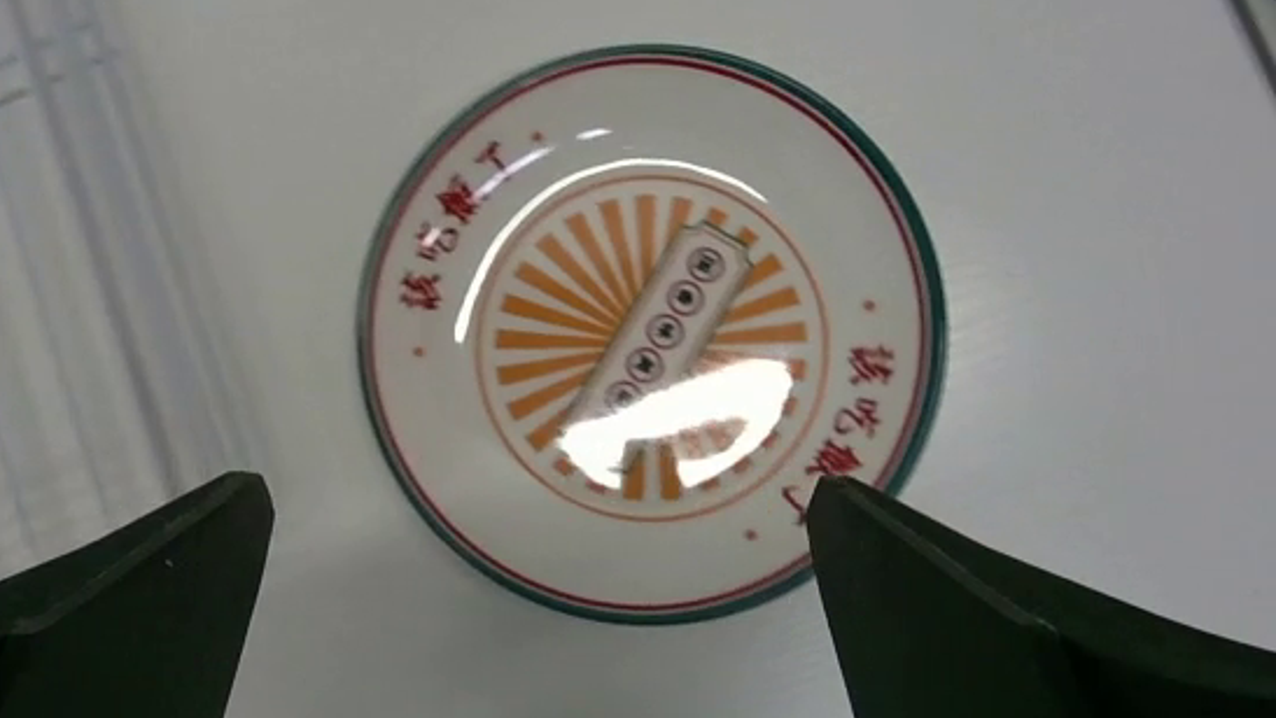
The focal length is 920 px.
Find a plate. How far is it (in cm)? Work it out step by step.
Location: (651, 306)
Edges: (435, 531), (860, 128)
Apparent span = √((860 − 435)² + (531 − 128)²) = 586 px
Actual span ≈ 21.1 cm
Distance = focal length × actual span / apparent span = 920 × 21.1 / 586 = 33.1 cm
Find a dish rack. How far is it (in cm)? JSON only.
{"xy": [3, 376], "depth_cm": 35.2}
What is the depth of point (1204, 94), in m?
0.323
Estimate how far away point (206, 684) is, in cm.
12.3
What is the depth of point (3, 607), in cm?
9.0
